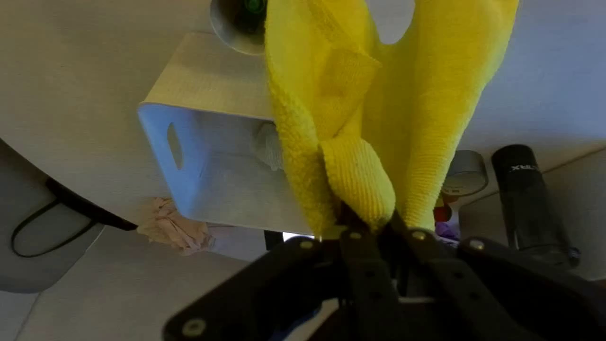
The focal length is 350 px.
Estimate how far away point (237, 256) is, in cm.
115.8
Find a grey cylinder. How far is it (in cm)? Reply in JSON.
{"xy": [466, 172], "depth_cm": 64.3}
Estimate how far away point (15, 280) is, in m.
1.070
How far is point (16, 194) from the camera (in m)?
1.002
